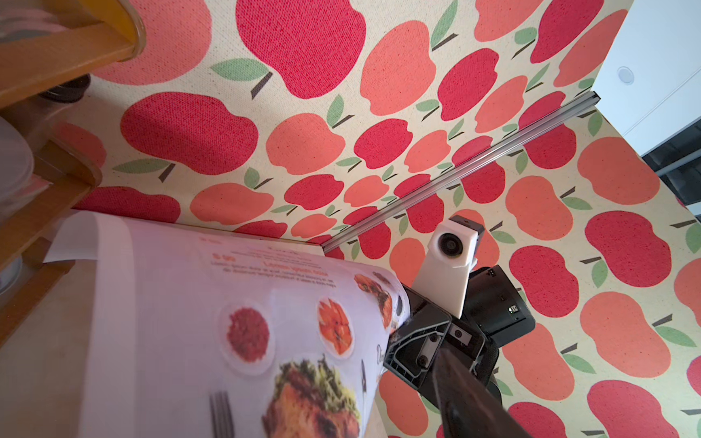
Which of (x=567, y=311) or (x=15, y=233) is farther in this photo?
(x=567, y=311)

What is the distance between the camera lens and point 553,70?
661mm

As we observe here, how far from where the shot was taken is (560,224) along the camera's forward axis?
2.666 feet

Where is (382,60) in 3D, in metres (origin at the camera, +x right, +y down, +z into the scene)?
(0.048, -0.228, 0.411)

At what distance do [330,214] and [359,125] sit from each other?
0.368 meters

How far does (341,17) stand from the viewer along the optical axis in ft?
1.058

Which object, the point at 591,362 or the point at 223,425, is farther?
the point at 591,362

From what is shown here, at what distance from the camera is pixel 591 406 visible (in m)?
0.736

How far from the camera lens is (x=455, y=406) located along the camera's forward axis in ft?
0.274

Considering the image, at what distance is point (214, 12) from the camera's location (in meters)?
0.253

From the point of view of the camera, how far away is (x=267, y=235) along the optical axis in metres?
0.771

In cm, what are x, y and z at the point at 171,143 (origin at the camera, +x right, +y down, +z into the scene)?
(-25.0, -9.9, 36.1)

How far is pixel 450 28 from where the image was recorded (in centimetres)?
42.0

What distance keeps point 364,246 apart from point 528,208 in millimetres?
530

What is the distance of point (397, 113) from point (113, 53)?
0.469m

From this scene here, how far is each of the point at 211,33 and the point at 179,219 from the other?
1.179 feet

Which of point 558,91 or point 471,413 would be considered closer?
point 471,413

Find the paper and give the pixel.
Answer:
(187, 328)
